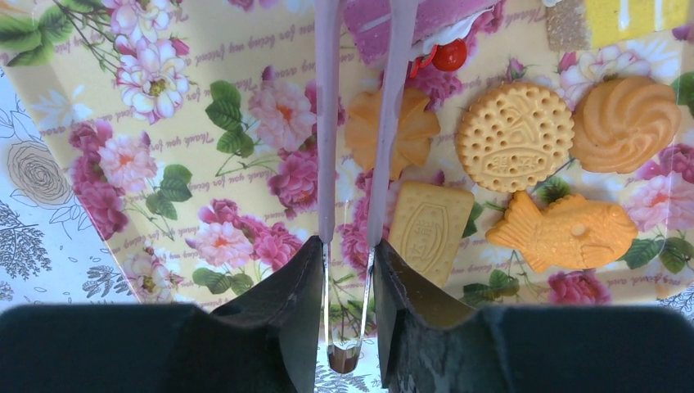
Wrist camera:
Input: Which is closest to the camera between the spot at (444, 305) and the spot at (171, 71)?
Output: the spot at (444, 305)
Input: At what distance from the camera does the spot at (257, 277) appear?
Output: 0.205 meters
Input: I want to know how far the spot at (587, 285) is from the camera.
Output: 0.184 meters
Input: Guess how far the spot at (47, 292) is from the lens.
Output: 0.229 meters
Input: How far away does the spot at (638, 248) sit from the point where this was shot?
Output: 0.178 meters
